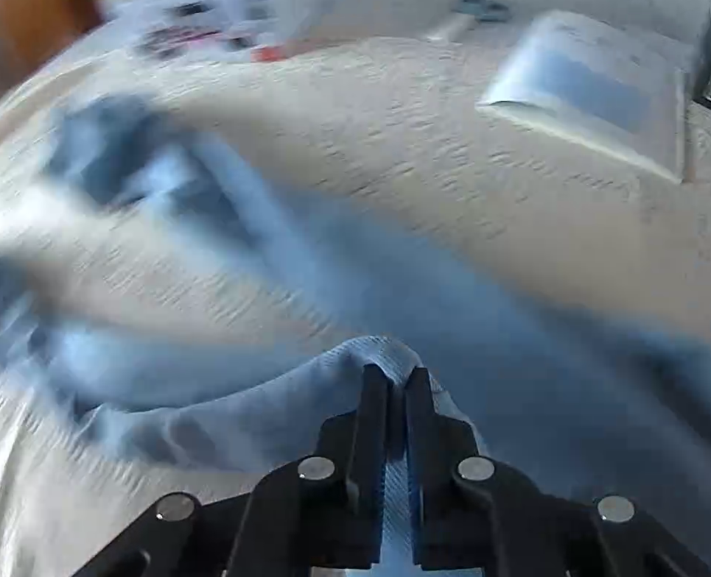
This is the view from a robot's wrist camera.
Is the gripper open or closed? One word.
Closed

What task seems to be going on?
The gripper seems to be handling a garment on a bed, perhaps to fold or straighten it.

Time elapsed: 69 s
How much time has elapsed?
69 seconds have elapsed.

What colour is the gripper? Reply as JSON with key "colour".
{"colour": "black"}

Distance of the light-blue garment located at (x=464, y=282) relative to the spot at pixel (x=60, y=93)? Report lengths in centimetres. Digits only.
50.4

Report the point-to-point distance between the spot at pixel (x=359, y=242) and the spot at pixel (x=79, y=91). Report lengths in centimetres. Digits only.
40.8

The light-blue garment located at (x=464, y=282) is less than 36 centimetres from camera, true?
yes

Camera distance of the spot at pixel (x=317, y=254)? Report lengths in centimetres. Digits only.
24.8

